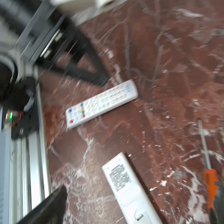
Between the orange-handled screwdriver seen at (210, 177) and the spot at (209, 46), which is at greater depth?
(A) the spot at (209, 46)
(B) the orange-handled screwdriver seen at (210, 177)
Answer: (A)
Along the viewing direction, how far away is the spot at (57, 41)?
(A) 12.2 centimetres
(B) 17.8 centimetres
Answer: (B)
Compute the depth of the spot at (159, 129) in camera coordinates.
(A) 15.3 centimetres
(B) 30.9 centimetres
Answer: (B)
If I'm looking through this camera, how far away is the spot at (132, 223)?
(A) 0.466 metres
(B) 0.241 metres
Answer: (B)
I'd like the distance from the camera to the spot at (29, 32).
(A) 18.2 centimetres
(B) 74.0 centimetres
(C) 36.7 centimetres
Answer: (A)
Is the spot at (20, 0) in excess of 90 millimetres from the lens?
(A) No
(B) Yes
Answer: (B)
